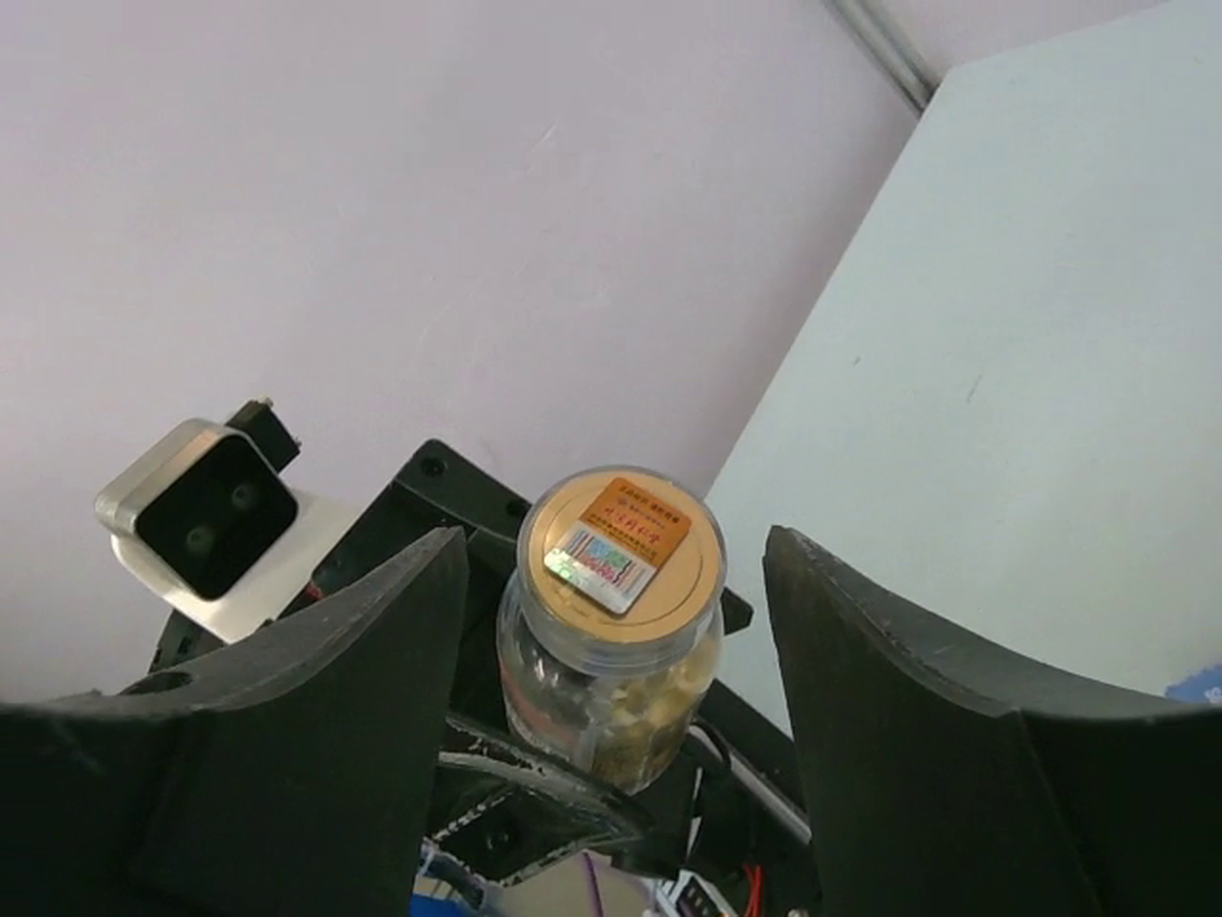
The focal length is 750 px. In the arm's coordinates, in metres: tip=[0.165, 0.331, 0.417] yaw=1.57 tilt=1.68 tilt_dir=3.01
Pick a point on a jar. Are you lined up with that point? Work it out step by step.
Jar: at (608, 625)
Going straight down, the gripper lands at: (613, 547)
Offset right in the picture ≈ -0.001 m
Offset up in the picture ≈ -0.019 m
Picture right, in the arm's axes = (cos(yaw), sin(yaw)) = (cos(1.57), sin(1.57)) = (0.001, 1.000)
Picture up, in the arm's axes = (-sin(yaw), cos(yaw)) = (-1.000, 0.001)
Move = offset right × picture right + offset up × picture up = -0.001 × (0.001, 1.000) + (-0.019) × (-1.000, 0.001) = (0.019, -0.001) m
Goal = tip + move = (0.165, 0.331) + (0.019, -0.001) = (0.184, 0.330) m
Distance to move = √(0.019² + (-0.001)²) = 0.019 m
Lined up (within 0.02 m)? 0.019 < 0.02, so yes
